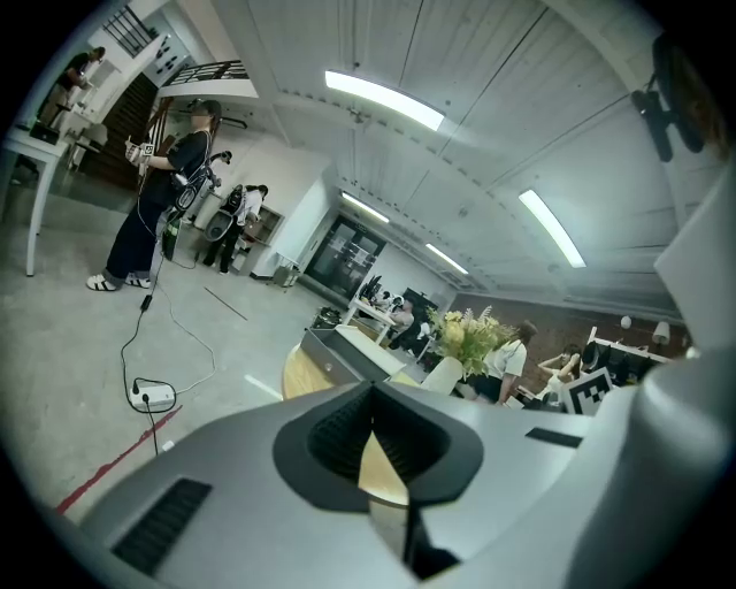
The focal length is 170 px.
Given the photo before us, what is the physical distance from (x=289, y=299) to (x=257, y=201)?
1.767 metres

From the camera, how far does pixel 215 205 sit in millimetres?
2484

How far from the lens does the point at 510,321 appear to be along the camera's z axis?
10.078 feet

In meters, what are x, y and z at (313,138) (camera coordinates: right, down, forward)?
(-1.039, -2.972, 2.541)

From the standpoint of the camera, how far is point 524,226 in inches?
73.21

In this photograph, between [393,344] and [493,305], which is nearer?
[393,344]

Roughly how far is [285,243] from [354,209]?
84.92 inches

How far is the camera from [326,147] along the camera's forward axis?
2.692 m

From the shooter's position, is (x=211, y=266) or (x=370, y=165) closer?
(x=211, y=266)

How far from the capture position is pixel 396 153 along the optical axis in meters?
2.118

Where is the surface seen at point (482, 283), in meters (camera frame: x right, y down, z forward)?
(2.889, -0.302, 3.941)

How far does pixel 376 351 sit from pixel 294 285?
14.393ft

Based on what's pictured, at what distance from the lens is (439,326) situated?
1.488 ft

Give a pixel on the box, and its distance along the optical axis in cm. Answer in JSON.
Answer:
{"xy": [344, 352], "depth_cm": 52.4}

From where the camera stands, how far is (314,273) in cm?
456.0

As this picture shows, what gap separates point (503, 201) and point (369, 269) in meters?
3.418

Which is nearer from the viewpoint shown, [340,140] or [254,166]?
[340,140]

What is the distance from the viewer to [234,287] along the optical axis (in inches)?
82.02
